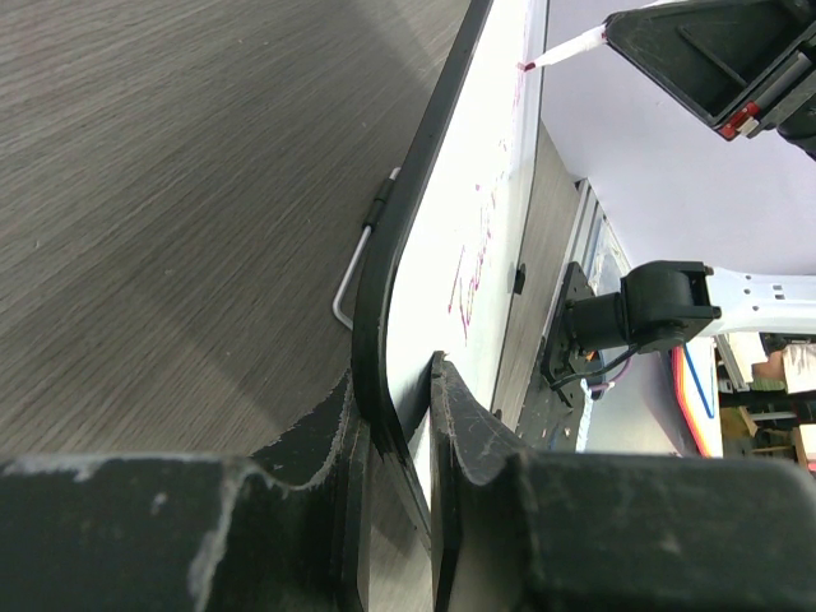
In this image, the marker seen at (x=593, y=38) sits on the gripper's right.
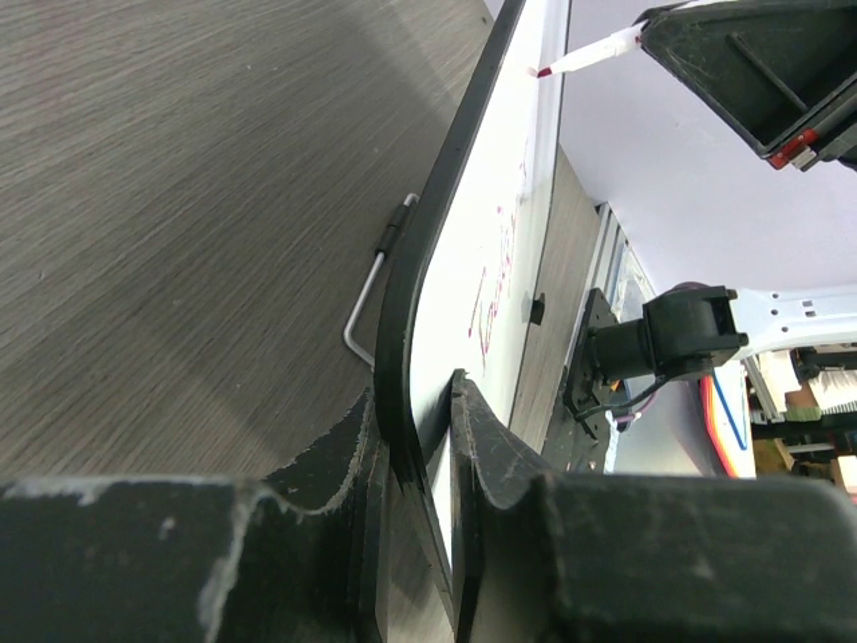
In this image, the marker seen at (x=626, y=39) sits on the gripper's right.
